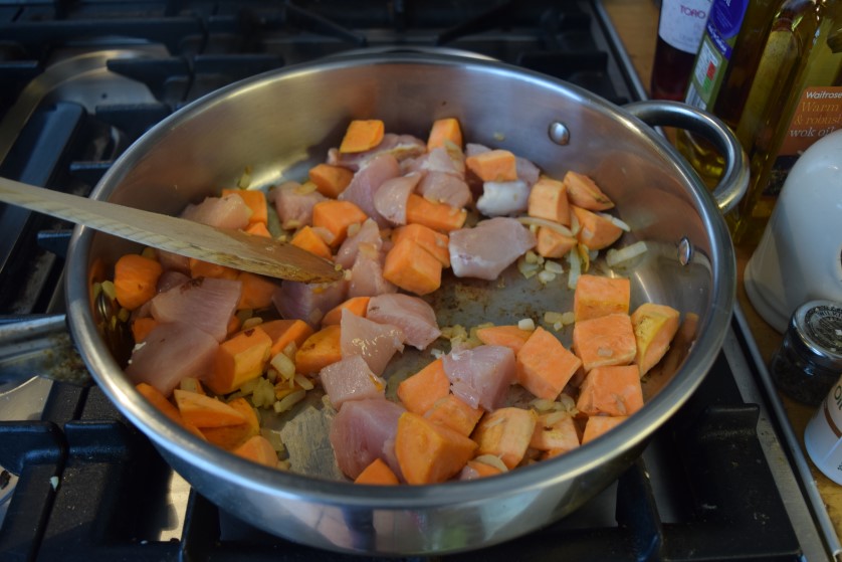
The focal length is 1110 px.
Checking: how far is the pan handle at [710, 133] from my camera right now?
It's roughly 51.1 cm from the lens.

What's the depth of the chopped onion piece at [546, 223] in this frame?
Approximately 57.4 cm.

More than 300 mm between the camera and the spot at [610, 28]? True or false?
true

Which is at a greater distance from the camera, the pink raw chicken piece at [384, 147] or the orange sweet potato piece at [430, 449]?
The pink raw chicken piece is the more distant one.

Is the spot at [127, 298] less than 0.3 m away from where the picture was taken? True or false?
false

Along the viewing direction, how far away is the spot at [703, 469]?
I'd say 47.0 cm.

